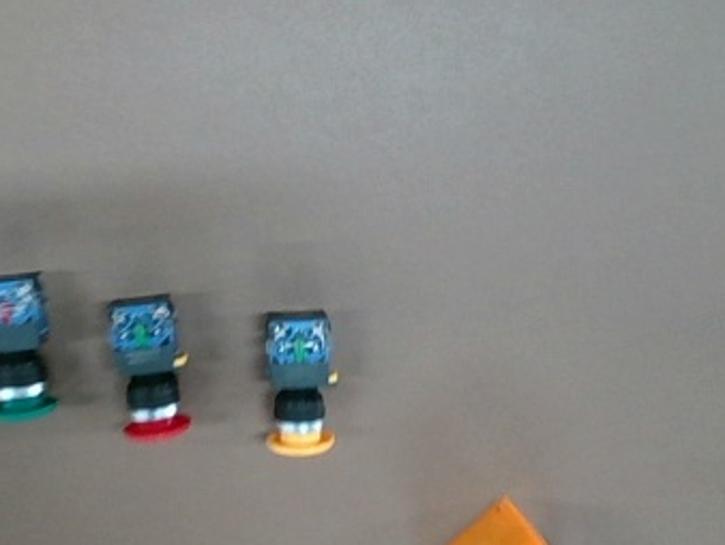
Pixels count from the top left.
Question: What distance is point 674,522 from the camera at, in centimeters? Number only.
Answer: 54.0

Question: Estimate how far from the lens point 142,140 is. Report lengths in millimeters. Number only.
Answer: 446

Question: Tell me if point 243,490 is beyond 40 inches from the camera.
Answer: no

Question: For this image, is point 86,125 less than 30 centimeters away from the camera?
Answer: no

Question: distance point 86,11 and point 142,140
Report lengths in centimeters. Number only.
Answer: 7.1

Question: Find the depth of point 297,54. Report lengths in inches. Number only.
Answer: 17.7

